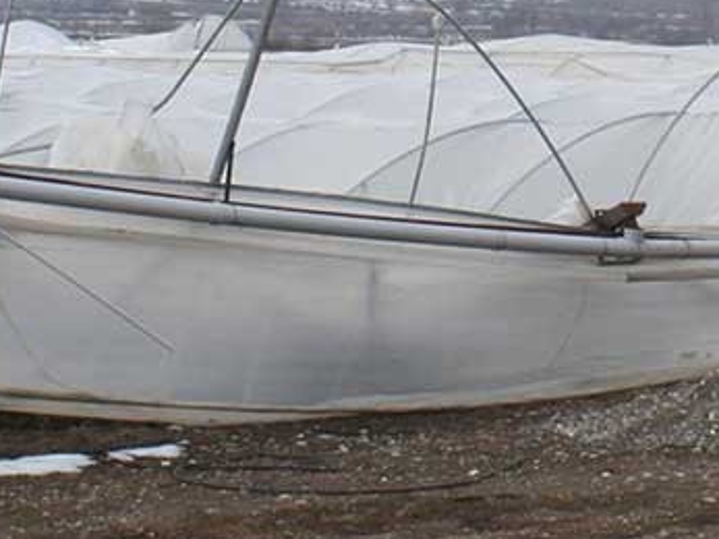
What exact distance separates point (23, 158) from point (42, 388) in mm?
6337

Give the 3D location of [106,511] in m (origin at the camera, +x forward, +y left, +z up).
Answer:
(10.66, 1.14, -1.09)

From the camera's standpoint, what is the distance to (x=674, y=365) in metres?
14.8

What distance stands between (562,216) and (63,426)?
11.2 feet

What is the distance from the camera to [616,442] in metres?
12.5

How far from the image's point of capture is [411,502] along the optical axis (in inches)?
430

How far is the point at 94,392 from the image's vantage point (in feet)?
42.7

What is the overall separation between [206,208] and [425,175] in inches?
212

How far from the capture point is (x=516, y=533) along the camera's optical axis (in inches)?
397

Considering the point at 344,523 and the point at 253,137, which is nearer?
the point at 344,523

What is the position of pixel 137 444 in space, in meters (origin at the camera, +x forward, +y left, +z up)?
(12.65, 1.19, -0.94)

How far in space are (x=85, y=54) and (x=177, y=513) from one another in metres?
20.6

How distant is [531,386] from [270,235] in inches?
84.5

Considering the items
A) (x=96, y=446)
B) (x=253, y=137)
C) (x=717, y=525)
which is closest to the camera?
(x=717, y=525)

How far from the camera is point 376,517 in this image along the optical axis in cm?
1056

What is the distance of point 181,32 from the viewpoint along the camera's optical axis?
106 feet

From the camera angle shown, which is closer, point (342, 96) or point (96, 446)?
point (96, 446)

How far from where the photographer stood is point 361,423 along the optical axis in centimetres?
1353

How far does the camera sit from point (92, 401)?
1304 cm

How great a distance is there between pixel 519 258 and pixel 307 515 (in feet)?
12.1

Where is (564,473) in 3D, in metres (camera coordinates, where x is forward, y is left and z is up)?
(11.72, -1.00, -1.00)

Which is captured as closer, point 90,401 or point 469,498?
point 469,498

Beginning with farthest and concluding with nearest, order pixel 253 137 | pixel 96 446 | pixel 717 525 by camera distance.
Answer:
pixel 253 137 > pixel 96 446 > pixel 717 525
